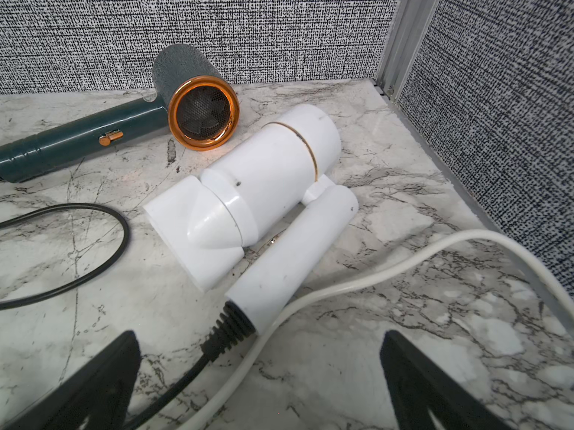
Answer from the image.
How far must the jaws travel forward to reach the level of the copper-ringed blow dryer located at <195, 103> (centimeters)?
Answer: Roughly 21.0 cm ahead of the tips.
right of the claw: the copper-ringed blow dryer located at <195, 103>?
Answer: nope
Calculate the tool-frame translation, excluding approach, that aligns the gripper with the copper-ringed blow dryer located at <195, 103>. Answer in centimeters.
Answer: It's 7.0 cm left and 6.1 cm up.
